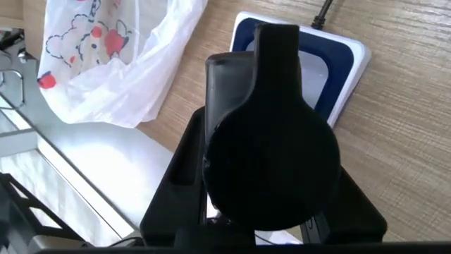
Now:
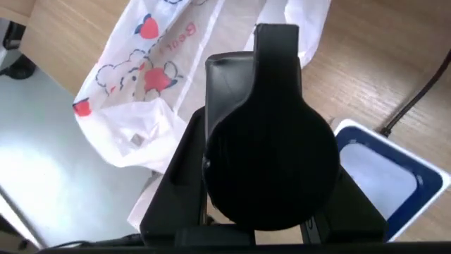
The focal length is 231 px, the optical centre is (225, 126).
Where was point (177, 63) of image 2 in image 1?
[124, 19]
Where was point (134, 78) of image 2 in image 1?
[94, 46]
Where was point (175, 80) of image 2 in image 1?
[127, 37]
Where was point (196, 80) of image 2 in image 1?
[142, 30]
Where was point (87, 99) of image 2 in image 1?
[50, 73]
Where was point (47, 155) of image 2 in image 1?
[108, 145]
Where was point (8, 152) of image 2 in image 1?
[81, 148]
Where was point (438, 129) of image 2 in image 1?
out of view
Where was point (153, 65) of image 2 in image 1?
[108, 28]
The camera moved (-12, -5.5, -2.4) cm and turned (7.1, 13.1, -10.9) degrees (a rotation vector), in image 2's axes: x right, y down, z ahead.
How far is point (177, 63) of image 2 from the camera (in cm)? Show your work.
Match in image 1: (124, 19)
Lens distortion: small
With the camera's turn undone = (124, 19) rotated by (-7.1, -13.1, 10.9) degrees = (84, 18)
Shift in x = 84 - 177 = -93 px
Pixels from centre = 84 - 225 = -141 px
Depth = (focal length * move right - pixels from centre * move ahead) / shift = (231 * (-12) - (-141) * (-2.4)) / (-93) = (-2772 - 338.4) / (-93) = -3110.4 / (-93) = 33.4 cm
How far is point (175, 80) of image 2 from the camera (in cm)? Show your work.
Match in image 1: (127, 37)
Lens distortion: small
With the camera's turn undone = (127, 37) rotated by (-7.1, -13.1, 10.9) degrees = (82, 37)
Shift in x = 82 - 175 = -93 px
Pixels from centre = 82 - 225 = -143 px
Depth = (focal length * move right - pixels from centre * move ahead) / shift = (231 * (-12) - (-143) * (-2.4)) / (-93) = (-2772 - 343.2) / (-93) = -3115.2 / (-93) = 33.5 cm
